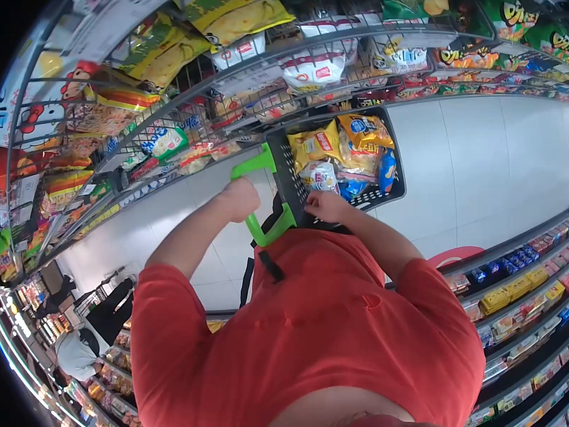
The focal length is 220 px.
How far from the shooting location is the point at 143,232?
1623 millimetres

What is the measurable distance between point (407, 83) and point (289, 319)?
97.6 cm

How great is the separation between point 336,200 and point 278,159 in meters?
0.302

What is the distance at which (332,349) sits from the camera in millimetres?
205

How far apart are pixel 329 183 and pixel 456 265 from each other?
4.184 feet

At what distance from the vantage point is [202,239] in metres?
0.362

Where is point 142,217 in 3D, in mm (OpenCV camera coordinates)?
(-1172, 29, 1525)

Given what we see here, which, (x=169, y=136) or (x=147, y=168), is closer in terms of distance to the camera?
(x=169, y=136)

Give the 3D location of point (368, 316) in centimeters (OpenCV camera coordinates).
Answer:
(10.4, 13.3, 24.2)

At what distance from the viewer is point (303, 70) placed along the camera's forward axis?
0.389 meters

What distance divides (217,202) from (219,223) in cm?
4.0

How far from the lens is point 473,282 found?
3.518 ft

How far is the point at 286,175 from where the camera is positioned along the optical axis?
2.517ft

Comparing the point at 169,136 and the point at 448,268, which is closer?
the point at 169,136

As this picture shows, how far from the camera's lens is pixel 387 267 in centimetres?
40.2

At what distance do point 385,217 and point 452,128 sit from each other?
0.760 meters

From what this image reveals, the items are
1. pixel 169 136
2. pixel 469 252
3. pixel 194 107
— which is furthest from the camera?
pixel 469 252

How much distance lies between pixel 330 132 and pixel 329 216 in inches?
14.58

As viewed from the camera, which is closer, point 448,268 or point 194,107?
point 194,107

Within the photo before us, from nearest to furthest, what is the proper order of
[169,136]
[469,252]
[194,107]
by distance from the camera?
1. [169,136]
2. [194,107]
3. [469,252]

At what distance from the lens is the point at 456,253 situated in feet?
4.091

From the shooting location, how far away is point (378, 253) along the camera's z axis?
1.404 feet

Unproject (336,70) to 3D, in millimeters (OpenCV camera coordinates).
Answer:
(104, -314, 393)
